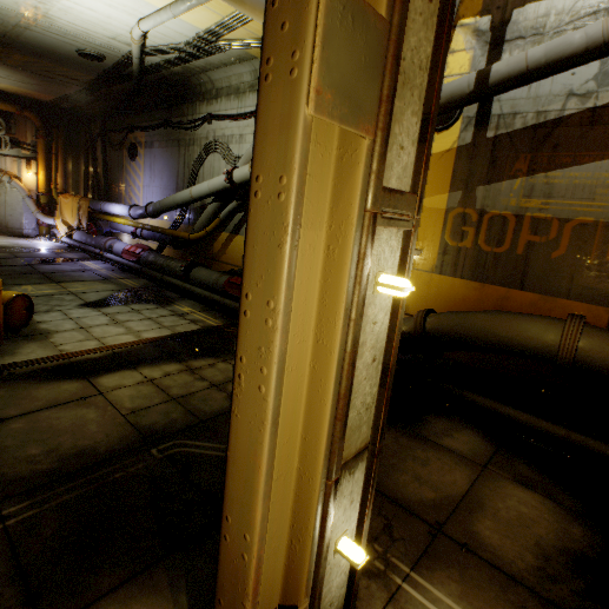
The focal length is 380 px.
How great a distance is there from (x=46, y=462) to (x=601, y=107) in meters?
9.32

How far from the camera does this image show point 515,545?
3907mm

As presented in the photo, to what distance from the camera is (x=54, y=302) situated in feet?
31.2

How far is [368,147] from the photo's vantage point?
165cm

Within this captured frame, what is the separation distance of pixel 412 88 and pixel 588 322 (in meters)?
6.48

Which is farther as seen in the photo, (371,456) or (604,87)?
(604,87)

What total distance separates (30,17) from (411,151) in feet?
40.9

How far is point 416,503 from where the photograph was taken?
429 cm

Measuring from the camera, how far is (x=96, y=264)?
1472cm

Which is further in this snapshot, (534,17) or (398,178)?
(534,17)

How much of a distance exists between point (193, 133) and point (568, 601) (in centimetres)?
1481

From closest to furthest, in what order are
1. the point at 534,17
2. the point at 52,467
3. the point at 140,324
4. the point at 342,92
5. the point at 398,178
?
1. the point at 342,92
2. the point at 398,178
3. the point at 52,467
4. the point at 534,17
5. the point at 140,324

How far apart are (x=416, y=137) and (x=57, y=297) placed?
421 inches

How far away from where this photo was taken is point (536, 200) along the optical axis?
22.5ft

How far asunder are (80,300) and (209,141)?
269 inches

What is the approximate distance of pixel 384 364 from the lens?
8.02 ft

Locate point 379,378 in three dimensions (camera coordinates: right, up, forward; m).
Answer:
(0.48, -0.47, 2.48)

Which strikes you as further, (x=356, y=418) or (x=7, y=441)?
(x=7, y=441)

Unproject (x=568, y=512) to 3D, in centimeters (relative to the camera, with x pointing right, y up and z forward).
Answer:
(294, -230, 445)

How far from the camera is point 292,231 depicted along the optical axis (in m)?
1.42

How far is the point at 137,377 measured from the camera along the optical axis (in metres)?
6.23

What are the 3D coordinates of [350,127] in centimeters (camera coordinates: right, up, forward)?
(19, 73, 150)

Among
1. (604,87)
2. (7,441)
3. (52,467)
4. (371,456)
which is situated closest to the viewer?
(371,456)
